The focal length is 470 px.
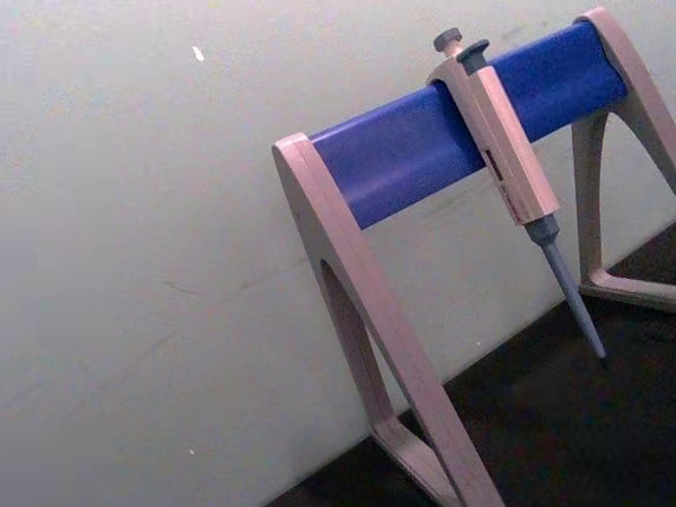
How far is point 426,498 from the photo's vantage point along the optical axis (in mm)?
288

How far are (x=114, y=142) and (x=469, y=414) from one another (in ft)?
1.044

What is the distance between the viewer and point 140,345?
14.46 inches

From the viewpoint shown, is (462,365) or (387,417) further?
(462,365)

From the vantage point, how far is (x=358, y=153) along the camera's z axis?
20.1 centimetres

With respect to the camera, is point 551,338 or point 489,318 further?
point 489,318

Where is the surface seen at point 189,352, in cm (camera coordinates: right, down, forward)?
(-12.1, 8.1, 38.1)

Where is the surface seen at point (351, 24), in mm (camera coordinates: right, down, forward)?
(11, -190, 382)

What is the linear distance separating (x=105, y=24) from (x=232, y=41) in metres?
0.088

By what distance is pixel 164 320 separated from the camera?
1.217ft

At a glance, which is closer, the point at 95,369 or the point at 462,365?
the point at 95,369

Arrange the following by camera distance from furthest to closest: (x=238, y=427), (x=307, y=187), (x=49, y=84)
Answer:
(x=238, y=427), (x=49, y=84), (x=307, y=187)

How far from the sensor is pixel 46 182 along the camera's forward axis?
1.076ft

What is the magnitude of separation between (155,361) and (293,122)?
0.222 metres

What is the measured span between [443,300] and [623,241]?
222mm

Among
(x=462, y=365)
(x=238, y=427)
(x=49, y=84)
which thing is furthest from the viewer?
(x=462, y=365)

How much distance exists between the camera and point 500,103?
0.205m

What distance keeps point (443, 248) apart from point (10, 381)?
1.209ft

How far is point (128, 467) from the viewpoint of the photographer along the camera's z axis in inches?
14.93

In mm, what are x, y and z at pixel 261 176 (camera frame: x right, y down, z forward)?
(-62, -62, 378)

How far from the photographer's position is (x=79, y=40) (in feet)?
1.050

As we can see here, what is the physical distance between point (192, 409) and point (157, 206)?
0.170 meters

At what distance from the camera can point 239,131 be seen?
367 millimetres
